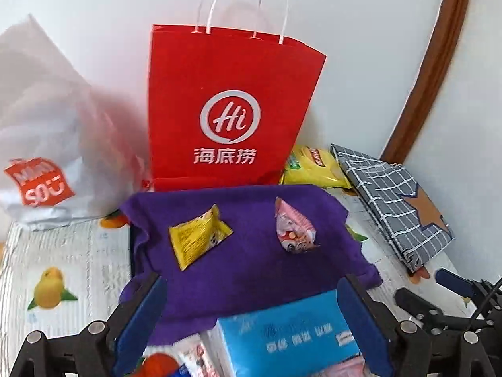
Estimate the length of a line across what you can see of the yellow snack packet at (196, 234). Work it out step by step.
Real span ≈ 4.8 cm
Opposite edges: (188, 221), (207, 251)
Span in the image = √((207 − 188)² + (251 − 221)²) = 36 px
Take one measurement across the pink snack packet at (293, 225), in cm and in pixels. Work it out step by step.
Real span ≈ 5.6 cm
Opposite edges: (276, 226), (312, 224)
Span in the image = √((312 − 276)² + (226 − 224)²) = 36 px
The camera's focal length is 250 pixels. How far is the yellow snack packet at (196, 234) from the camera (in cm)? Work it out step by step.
Distance from the camera = focal length × real span / span in the image = 250 × 4.8 / 36 = 33.3 cm
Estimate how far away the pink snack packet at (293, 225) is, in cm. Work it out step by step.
Distance from the camera = focal length × real span / span in the image = 250 × 5.6 / 36 = 38.9 cm
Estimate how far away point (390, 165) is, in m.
0.628
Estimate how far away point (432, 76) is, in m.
0.465
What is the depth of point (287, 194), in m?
0.434
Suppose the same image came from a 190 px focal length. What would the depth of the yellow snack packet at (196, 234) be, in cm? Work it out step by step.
Distance from the camera = focal length × real span / span in the image = 190 × 4.8 / 36 = 25.3 cm
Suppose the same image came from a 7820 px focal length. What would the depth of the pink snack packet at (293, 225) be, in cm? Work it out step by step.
Distance from the camera = focal length × real span / span in the image = 7820 × 5.6 / 36 = 1216.4 cm
